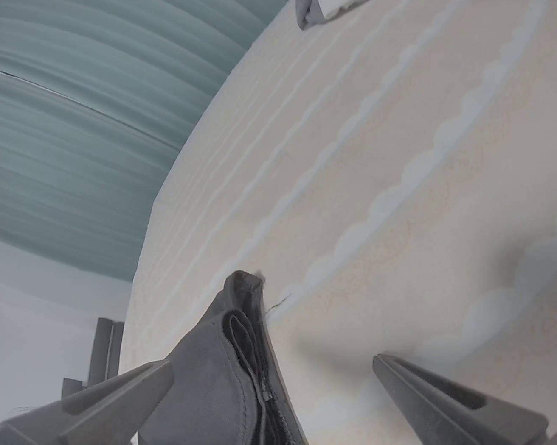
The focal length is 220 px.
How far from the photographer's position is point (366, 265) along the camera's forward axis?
0.370ft

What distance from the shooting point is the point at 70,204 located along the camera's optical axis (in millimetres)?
1359

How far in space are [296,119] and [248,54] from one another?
2.928ft

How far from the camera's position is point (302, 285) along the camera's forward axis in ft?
0.458

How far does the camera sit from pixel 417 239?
9.7 centimetres

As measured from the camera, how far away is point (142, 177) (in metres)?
1.469

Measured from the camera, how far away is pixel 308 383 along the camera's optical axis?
0.340 feet

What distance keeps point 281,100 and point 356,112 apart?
0.542 ft

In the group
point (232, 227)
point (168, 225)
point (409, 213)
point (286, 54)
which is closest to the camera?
point (409, 213)

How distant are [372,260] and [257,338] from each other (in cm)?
9.3

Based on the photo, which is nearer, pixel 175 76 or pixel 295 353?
pixel 295 353

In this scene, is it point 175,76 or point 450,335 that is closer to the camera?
point 450,335

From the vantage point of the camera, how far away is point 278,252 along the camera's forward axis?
0.173 m

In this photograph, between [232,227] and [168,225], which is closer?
[232,227]

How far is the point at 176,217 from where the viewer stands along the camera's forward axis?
1.745 feet

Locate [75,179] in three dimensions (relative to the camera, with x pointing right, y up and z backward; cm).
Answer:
(-151.9, 38.0, -127.7)

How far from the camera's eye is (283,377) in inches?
4.61

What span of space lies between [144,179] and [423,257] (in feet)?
5.864

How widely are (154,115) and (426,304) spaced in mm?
1629

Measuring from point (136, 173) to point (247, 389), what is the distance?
173.6 cm

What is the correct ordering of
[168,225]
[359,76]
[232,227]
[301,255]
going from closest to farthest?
[301,255] < [359,76] < [232,227] < [168,225]

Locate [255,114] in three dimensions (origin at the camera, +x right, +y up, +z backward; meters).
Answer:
(-0.038, 0.185, -0.361)

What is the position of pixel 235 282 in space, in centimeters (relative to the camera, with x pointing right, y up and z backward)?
(-3.4, -4.8, -17.1)
